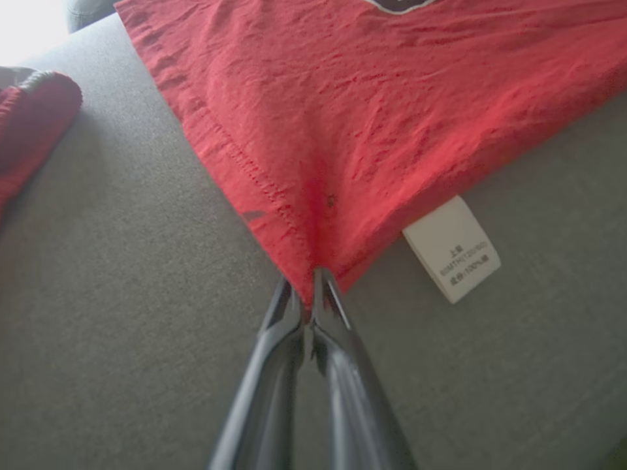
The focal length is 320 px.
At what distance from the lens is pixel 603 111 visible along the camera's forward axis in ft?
0.503

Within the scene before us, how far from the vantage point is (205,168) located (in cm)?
15.9

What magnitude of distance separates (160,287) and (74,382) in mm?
47

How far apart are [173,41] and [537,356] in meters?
0.260

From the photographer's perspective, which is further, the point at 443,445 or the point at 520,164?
the point at 520,164

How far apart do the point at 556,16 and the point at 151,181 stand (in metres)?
0.234

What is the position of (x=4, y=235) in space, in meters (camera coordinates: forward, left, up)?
(0.155, 0.159, -0.001)

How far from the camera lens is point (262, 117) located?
0.153 metres

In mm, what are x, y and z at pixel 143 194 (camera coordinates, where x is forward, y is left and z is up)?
(156, 85, 20)

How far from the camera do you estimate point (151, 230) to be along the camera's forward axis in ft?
0.480

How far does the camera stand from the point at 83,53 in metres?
0.247

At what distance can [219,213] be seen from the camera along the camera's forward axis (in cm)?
14.6

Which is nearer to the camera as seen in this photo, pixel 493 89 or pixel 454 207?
pixel 454 207

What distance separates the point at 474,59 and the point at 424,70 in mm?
27

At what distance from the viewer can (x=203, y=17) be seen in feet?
0.683

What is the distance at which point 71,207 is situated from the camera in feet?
0.518

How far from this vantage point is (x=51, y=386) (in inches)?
4.73

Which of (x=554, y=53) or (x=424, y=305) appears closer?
(x=424, y=305)

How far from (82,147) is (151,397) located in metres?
0.149

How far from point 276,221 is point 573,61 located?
16.3cm

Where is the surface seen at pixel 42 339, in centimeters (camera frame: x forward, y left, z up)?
(12.8, 11.3, -4.4)
